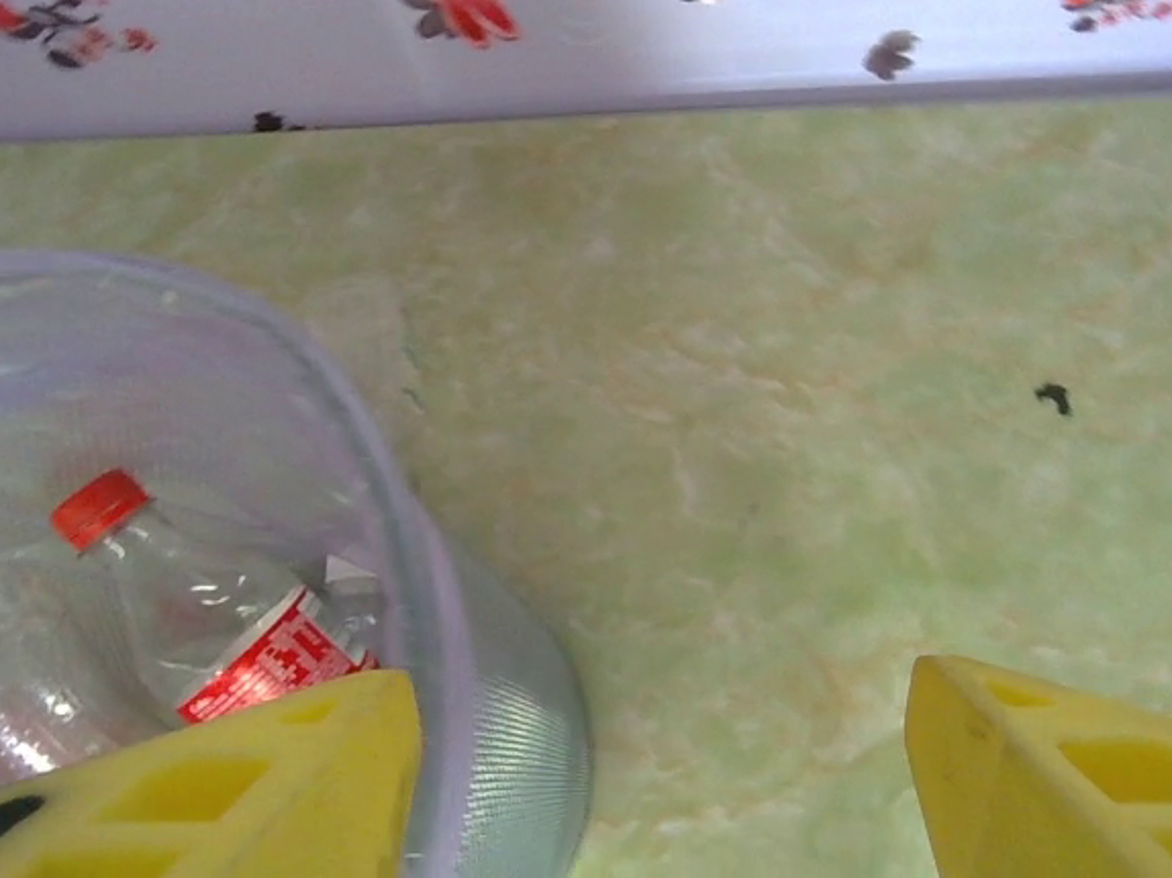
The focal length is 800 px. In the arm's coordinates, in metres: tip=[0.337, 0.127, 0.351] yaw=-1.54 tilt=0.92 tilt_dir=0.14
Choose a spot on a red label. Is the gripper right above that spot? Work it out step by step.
Red label: at (295, 654)
Going straight down, the gripper lands at: (761, 774)
Offset right in the image ~ -0.158 m
Offset up in the image ~ 0.038 m
Image right, in the arm's axes = (cos(yaw), sin(yaw)) = (cos(-1.54), sin(-1.54)) = (0.031, -1.000)
Image up, in the arm's axes = (-sin(yaw), cos(yaw)) = (1.000, 0.031)
Move = offset right * image right + offset up * image up = -0.158 * (0.031, -1.000) + 0.038 * (1.000, 0.031) = (0.033, 0.159) m
Goal = tip + move = (0.337, 0.127) + (0.033, 0.159) = (0.370, 0.286) m
Length of the move = sqrt(0.033**2 + 0.159**2) = 0.162 m
Lined up (within 0.02 m)? 0.162 >= 0.02, so no
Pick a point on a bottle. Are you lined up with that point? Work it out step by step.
Bottle: at (248, 603)
Going straight down, the gripper lands at: (761, 774)
Offset right in the image ~ -0.177 m
Offset up in the image ~ 0.056 m
Image right, in the arm's axes = (cos(yaw), sin(yaw)) = (cos(-1.54), sin(-1.54)) = (0.031, -1.000)
Image up, in the arm's axes = (-sin(yaw), cos(yaw)) = (1.000, 0.031)
Move = offset right * image right + offset up * image up = -0.177 * (0.031, -1.000) + 0.056 * (1.000, 0.031) = (0.051, 0.179) m
Goal = tip + move = (0.337, 0.127) + (0.051, 0.179) = (0.388, 0.306) m
Length of the move = sqrt(0.051**2 + 0.179**2) = 0.186 m
Lined up (within 0.02 m)? 0.186 >= 0.02, so no
